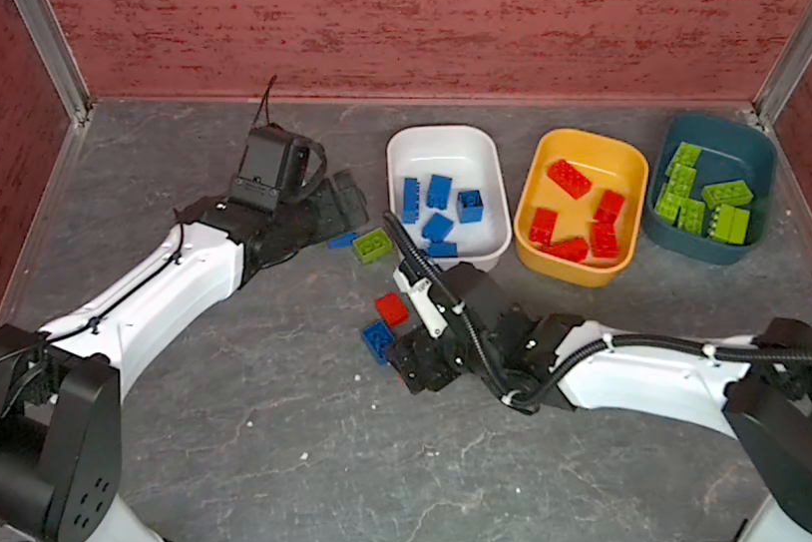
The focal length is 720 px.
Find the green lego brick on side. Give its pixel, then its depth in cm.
(730, 225), 104.4 cm
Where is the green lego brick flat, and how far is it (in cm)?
(729, 193), 109.8 cm
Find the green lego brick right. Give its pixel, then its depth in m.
(684, 170), 1.113 m
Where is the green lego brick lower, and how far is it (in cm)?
(680, 186), 108.1 cm
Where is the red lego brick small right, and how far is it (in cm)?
(564, 173), 112.1 cm
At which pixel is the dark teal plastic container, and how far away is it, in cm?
(711, 180), 110.2 cm
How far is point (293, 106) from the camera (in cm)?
123.7
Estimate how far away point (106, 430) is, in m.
0.467
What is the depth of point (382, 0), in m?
1.104
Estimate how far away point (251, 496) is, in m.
0.833
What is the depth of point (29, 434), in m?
0.479
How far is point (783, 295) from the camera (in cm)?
101.6
